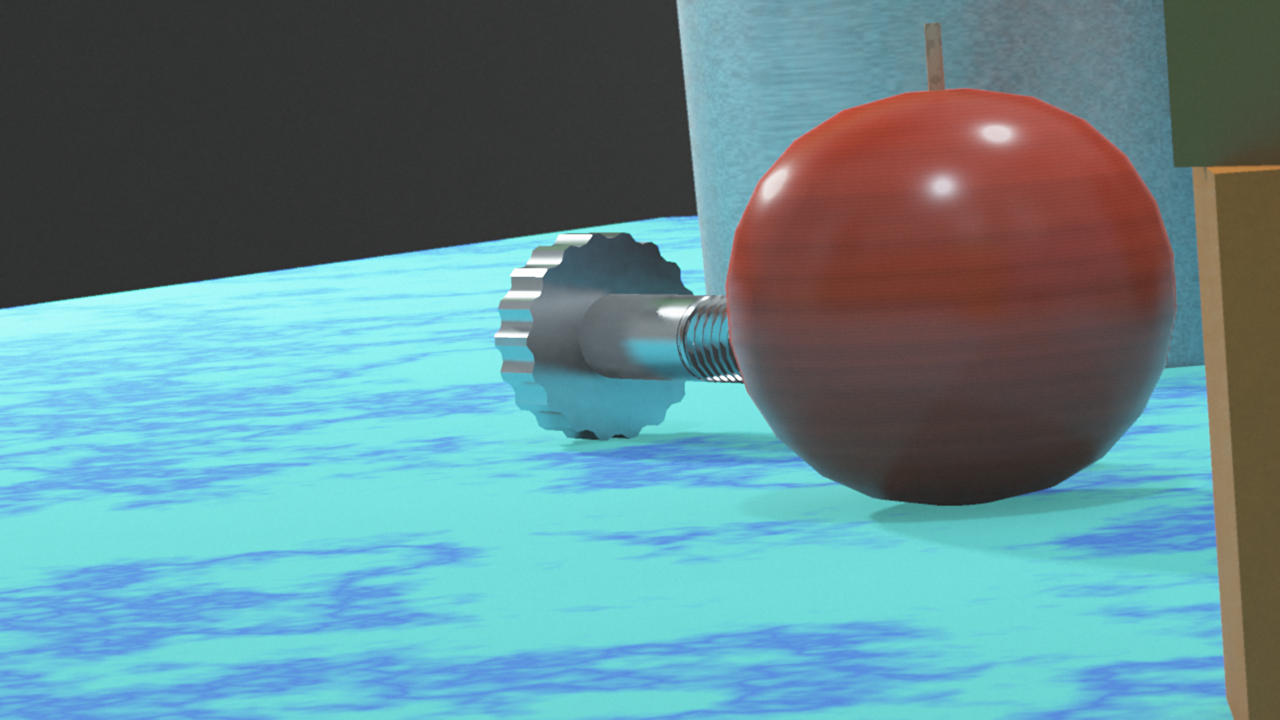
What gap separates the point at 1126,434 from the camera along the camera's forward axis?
2.553ft

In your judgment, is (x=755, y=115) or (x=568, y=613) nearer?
(x=568, y=613)

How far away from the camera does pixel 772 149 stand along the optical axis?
3.076 ft

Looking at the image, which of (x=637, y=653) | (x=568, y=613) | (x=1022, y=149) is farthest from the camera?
(x=1022, y=149)

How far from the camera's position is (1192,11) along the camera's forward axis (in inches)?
17.57

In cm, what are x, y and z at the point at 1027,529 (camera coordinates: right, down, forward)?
(5.5, 2.4, 64.8)

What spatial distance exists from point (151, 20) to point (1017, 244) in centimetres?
325.2

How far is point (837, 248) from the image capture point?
66.0 centimetres

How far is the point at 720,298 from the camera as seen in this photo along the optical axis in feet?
2.64

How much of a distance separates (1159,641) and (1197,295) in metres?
0.39

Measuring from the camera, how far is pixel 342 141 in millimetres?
3816

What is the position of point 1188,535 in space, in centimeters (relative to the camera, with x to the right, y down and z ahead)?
(7.5, 2.4, 62.7)

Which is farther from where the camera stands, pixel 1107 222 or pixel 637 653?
pixel 1107 222

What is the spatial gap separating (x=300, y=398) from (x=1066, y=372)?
1.191 feet

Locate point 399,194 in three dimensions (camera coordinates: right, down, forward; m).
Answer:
(-0.201, -0.138, 3.804)

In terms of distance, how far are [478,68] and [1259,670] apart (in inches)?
132.05

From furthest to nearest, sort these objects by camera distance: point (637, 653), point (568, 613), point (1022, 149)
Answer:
point (1022, 149) > point (568, 613) > point (637, 653)

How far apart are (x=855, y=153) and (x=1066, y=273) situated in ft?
0.12

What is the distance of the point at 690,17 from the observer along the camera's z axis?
965mm

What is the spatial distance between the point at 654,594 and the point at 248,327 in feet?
2.23

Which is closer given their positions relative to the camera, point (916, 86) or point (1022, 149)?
point (1022, 149)

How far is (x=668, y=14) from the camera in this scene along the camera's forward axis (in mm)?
3714

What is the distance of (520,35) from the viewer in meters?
3.76
